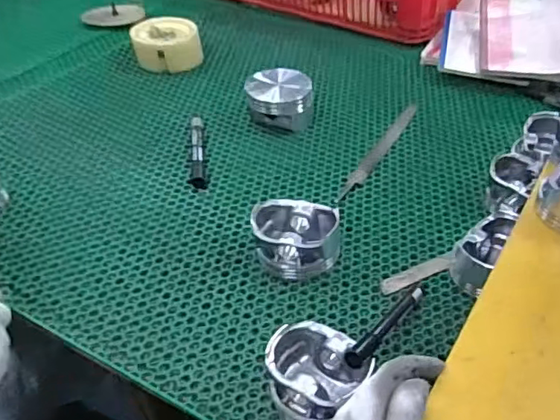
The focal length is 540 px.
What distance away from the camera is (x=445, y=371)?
1.254ft

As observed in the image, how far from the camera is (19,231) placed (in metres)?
0.65

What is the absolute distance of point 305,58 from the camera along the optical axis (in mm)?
921

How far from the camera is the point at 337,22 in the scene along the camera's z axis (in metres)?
0.99

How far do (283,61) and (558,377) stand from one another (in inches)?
27.02

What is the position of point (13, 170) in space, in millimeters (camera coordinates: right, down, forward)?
(-304, -38, 724)

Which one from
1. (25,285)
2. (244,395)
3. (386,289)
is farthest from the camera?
(25,285)

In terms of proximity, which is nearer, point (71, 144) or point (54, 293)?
point (54, 293)

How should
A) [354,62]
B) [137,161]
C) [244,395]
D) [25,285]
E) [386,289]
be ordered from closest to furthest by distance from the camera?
[244,395] < [386,289] < [25,285] < [137,161] < [354,62]

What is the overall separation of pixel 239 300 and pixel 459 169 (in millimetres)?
327

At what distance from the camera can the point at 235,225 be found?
624mm

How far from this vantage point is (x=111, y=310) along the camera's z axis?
548mm

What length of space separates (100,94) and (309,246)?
0.47 meters

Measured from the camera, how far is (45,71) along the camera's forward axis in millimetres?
916

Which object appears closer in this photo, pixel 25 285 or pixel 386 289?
pixel 386 289

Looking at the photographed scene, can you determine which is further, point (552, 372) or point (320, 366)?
point (320, 366)

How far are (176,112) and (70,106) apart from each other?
149mm

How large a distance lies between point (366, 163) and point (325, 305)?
23.3cm

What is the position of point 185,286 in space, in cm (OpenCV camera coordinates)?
(-9.0, 7.9, 56.1)

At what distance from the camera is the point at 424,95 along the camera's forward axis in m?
0.80

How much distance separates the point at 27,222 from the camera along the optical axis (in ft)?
2.16

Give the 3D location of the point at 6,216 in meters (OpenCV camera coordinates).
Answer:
(-0.290, 0.014, 0.665)

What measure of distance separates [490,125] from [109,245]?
51.0 centimetres
